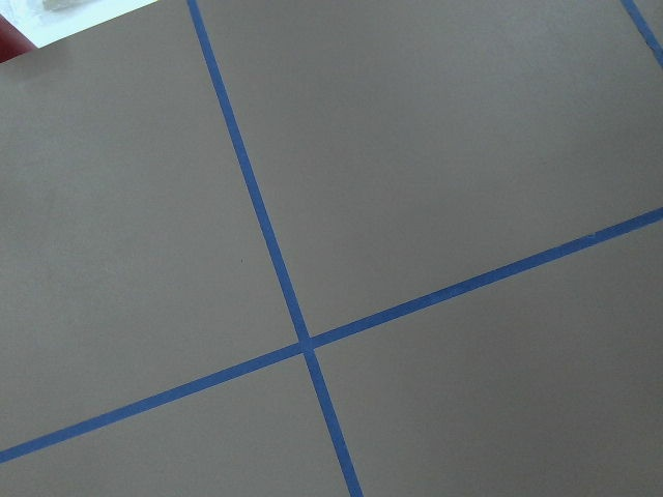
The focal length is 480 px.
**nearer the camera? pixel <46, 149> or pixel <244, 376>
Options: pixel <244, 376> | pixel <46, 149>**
pixel <244, 376>

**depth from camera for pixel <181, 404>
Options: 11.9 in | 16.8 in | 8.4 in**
16.8 in

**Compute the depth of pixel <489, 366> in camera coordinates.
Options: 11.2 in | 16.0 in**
16.0 in

